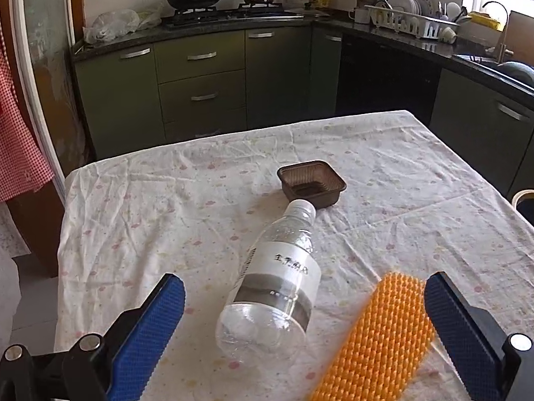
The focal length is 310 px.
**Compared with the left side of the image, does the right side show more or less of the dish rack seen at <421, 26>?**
More

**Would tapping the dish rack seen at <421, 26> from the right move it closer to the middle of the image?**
Yes

